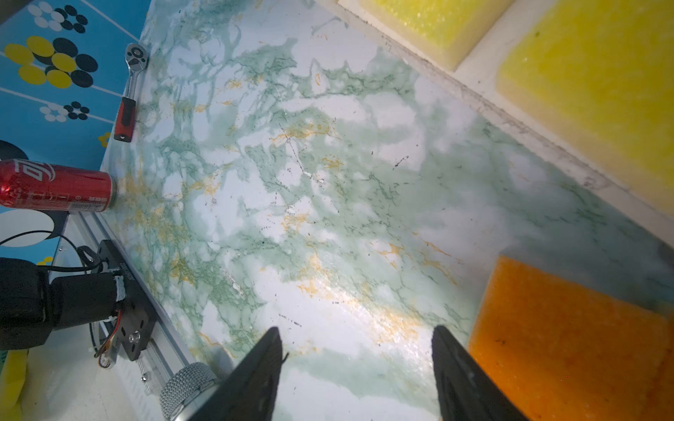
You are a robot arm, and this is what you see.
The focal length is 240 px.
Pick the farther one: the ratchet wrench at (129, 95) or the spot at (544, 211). The ratchet wrench at (129, 95)
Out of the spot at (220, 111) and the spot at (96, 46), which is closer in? The spot at (220, 111)
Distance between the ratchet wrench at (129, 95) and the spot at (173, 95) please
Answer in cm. 12.0 centimeters
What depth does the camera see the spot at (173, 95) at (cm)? 35.1 centimeters
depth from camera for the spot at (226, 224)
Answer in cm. 26.8 centimeters
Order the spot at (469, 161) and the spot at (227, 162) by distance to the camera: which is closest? The spot at (469, 161)
